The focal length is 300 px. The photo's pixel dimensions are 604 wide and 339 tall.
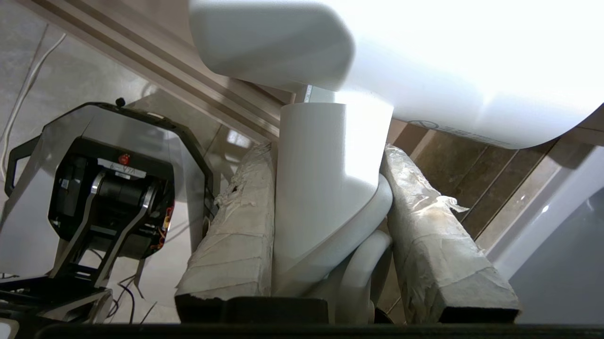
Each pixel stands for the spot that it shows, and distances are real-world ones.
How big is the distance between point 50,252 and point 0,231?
0.114m

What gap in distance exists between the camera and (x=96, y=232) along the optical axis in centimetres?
82.2

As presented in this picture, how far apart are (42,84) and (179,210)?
0.537 meters

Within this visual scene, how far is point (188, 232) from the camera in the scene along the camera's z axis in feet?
2.783

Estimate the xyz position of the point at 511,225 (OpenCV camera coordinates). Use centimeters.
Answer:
(28.0, 7.3, 40.7)

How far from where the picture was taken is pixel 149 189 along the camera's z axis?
31.19 inches

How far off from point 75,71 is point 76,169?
1.026 feet

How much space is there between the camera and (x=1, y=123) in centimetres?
85.7

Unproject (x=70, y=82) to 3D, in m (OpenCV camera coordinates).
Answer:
(-0.673, -0.256, 0.865)

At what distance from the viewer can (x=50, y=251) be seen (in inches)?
30.91

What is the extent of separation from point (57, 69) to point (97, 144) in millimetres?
321

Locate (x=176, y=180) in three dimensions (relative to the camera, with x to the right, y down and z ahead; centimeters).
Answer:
(-33.3, 2.4, 79.2)

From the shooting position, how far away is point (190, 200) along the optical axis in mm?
824

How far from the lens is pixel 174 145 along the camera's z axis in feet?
2.502

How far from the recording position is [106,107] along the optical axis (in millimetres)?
728

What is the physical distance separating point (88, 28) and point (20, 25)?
42.7cm

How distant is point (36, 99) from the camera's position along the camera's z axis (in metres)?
0.858

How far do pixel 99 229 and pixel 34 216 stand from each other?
0.145 m
